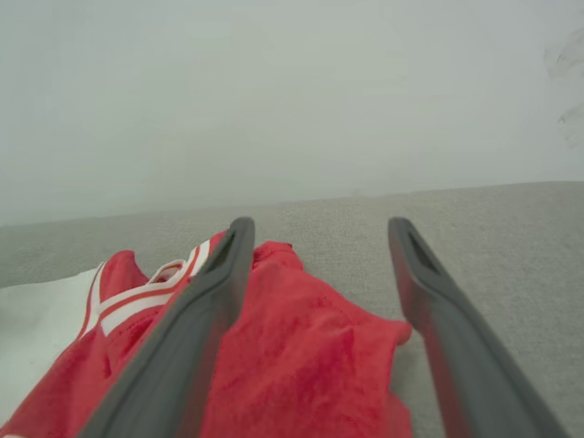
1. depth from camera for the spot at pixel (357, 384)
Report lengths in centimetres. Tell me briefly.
The depth of the spot at pixel (357, 384) is 16.0 centimetres.
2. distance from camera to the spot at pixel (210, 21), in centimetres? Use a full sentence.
The spot at pixel (210, 21) appears at a camera distance of 49.4 centimetres.
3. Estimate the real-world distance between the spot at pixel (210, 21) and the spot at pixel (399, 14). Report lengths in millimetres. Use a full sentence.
The real-world distance between the spot at pixel (210, 21) and the spot at pixel (399, 14) is approximately 274 millimetres.
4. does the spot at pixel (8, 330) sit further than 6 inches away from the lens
Yes.
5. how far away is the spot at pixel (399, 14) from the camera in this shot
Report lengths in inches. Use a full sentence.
Relative to the camera, the spot at pixel (399, 14) sits at a depth of 17.8 inches.
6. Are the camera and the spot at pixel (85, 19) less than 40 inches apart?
Yes.
